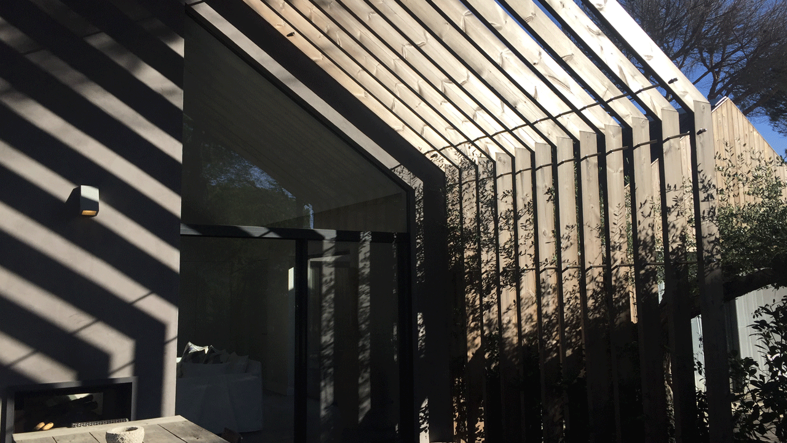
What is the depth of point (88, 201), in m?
4.613
